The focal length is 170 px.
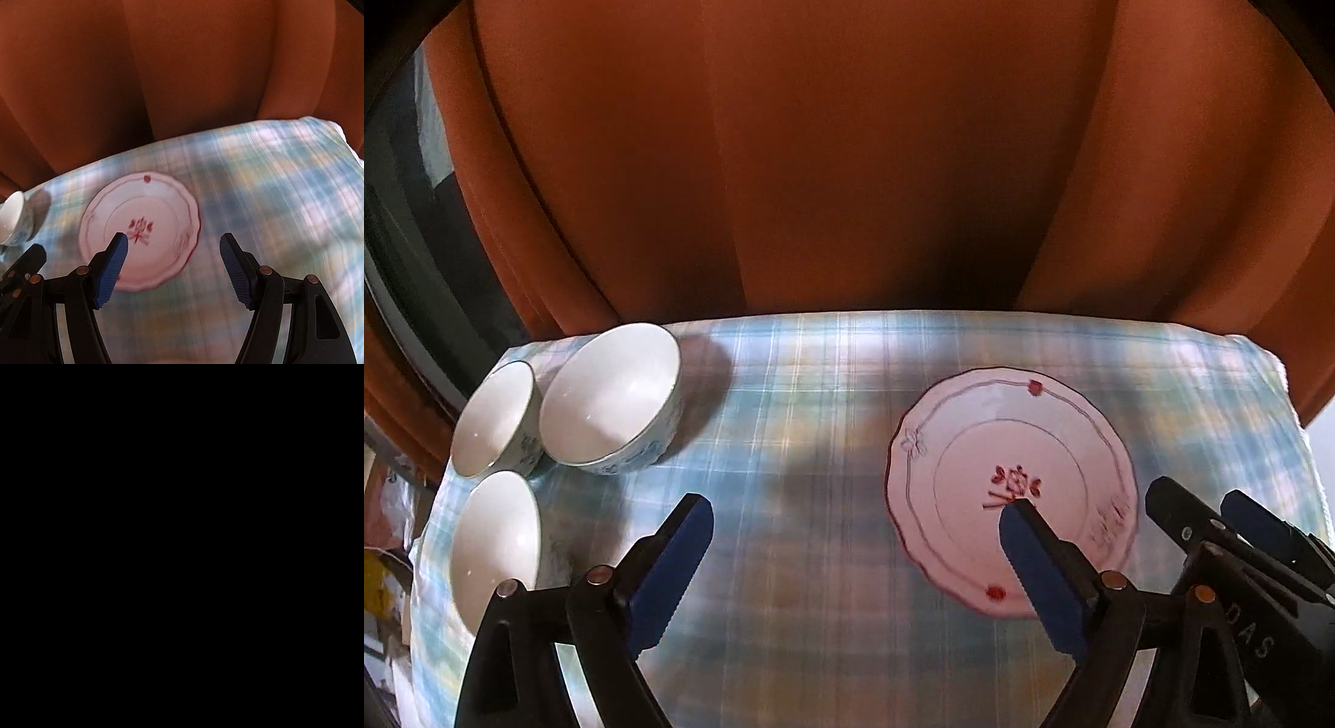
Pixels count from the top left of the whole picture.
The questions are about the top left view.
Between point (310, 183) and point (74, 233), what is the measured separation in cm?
42.2

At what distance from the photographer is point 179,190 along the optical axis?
237mm

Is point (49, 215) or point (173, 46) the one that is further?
point (49, 215)

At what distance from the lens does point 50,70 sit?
0.170 m

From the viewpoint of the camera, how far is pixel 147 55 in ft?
0.616

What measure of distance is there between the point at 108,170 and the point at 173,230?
18.4 cm

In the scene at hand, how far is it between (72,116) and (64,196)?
0.166 metres

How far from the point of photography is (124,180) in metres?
0.262

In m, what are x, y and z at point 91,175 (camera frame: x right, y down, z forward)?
(-0.184, -0.015, 0.318)

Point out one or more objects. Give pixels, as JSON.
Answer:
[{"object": "bowls", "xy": [14, 219]}]

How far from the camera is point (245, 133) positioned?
0.322m

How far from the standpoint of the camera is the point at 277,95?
0.285 meters

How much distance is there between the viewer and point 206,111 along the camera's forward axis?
1.026ft

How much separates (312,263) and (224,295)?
0.130 metres

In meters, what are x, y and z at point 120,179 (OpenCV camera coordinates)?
(-0.097, -0.004, 0.263)

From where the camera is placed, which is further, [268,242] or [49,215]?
[49,215]

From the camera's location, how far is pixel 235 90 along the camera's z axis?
0.292m
